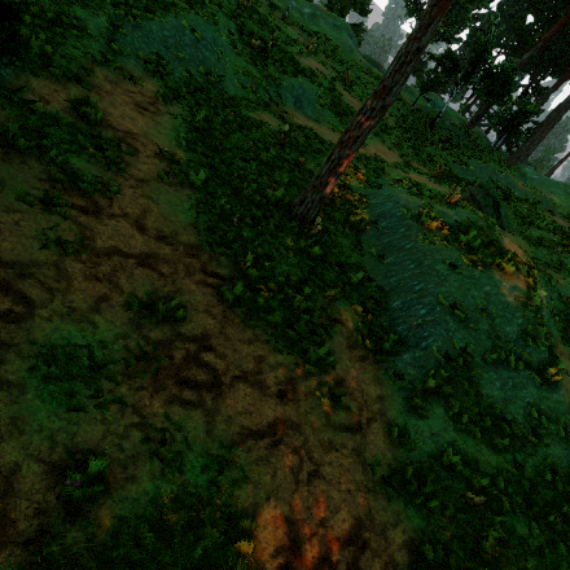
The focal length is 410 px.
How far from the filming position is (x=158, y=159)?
37.0 ft

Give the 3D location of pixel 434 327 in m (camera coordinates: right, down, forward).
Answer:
(3.84, 1.10, 10.35)

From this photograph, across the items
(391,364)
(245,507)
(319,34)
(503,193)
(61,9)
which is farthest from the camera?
(319,34)

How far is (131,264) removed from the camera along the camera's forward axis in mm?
8141

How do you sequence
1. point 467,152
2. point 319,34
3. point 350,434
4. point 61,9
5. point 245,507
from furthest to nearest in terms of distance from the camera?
point 319,34 > point 467,152 > point 61,9 > point 350,434 > point 245,507

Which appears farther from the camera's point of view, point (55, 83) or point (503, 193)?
point (503, 193)

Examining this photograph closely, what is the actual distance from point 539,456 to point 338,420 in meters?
4.91

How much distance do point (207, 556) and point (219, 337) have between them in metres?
3.83

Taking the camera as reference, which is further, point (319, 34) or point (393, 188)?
point (319, 34)

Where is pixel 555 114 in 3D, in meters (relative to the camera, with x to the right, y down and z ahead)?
(20.64, -12.89, 31.59)

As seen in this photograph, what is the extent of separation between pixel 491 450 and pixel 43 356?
28.4 ft

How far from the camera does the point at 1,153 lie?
27.2 ft

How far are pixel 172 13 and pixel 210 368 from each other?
1498 centimetres

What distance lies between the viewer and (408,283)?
1179 cm

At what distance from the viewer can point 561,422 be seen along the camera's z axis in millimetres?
9518

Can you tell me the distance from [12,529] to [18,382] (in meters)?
1.80

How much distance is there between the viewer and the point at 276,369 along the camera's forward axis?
8145 millimetres

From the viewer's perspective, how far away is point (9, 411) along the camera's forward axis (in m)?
5.12

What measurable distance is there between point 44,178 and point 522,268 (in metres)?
13.5

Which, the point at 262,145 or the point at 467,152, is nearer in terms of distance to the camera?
the point at 262,145

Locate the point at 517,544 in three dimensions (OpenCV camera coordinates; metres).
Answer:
(4.32, 4.83, 7.08)

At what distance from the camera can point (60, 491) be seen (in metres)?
4.67

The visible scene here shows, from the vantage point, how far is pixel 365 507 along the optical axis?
678 centimetres
